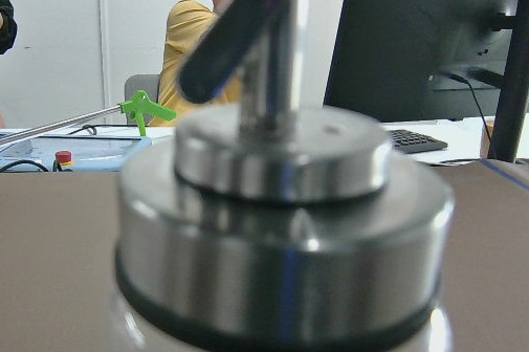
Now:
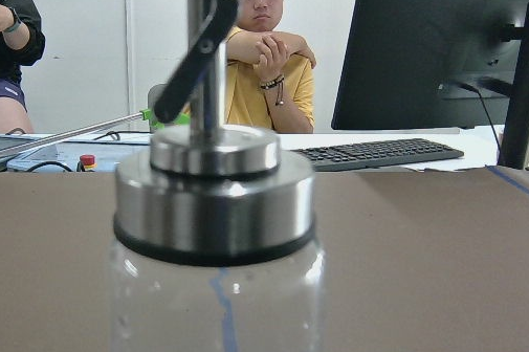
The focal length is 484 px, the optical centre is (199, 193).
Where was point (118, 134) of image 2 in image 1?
[95, 128]
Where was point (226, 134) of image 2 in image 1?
moved
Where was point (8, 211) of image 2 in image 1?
out of view
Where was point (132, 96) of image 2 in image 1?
[107, 89]
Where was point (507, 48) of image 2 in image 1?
[498, 38]
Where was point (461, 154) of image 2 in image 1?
[445, 145]
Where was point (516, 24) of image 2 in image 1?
[507, 13]
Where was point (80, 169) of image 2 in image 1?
[56, 167]
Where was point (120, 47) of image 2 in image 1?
[94, 36]
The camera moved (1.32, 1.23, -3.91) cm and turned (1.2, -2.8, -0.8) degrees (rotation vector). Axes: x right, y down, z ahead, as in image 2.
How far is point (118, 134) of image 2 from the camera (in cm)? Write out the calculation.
In image 1: (95, 128)
Lens distortion: small
With the camera's turn undone = (95, 128) rotated by (-1.2, 2.8, 0.8) degrees = (121, 138)
Parallax in y = 138 - 134 = 4 px, too small to triangulate
Estimated depth: about 126.8 cm
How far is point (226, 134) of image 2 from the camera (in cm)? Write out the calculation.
In image 1: it moved, so can't triangulate
Estimated depth: about 20.7 cm
